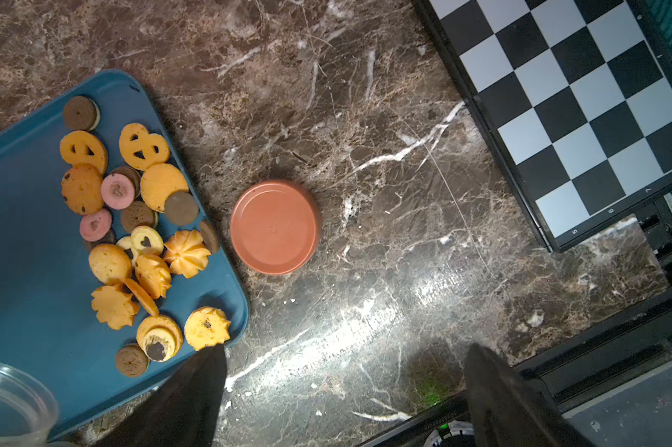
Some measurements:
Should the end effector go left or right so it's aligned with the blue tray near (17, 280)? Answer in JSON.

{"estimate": "left"}

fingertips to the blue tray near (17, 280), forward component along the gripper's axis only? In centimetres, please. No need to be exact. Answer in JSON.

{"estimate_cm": 16}

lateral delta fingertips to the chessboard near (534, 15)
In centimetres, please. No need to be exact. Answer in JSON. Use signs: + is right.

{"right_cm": 15}

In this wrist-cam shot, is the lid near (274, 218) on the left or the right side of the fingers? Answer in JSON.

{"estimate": "left"}

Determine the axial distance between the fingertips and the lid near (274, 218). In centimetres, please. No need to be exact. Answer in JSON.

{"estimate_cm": 16}

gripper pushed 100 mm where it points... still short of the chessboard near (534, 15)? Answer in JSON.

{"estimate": true}

